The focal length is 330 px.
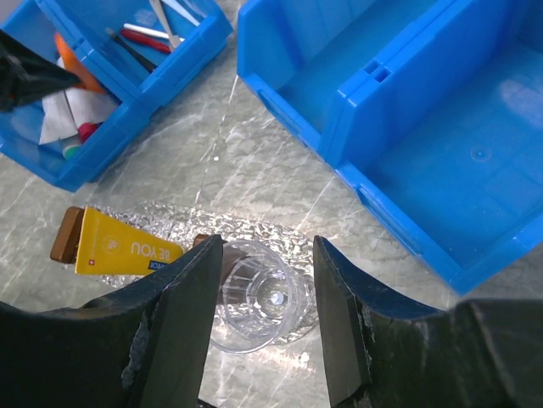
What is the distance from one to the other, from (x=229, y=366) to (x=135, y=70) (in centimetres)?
43.4

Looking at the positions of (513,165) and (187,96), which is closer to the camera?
(513,165)

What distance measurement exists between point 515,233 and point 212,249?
17.8cm

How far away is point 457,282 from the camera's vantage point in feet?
0.773

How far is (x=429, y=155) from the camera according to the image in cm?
32.3

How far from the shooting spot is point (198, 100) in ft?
1.477

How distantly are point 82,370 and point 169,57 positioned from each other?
1.406 feet

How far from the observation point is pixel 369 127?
278mm

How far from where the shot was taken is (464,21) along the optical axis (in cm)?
25.0

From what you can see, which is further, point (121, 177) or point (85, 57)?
point (121, 177)

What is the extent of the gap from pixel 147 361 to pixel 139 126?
0.425 metres

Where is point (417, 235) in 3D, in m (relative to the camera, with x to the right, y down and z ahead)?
(0.108, 0.026, 0.257)

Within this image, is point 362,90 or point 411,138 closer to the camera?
point 362,90

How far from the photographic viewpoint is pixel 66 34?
40.1 centimetres

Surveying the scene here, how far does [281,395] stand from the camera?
1.016ft

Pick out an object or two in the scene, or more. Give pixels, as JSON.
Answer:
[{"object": "clear tray", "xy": [182, 219]}]

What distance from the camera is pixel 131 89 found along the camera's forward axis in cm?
40.3

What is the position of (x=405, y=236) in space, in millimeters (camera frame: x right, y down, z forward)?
(102, 27, 265)
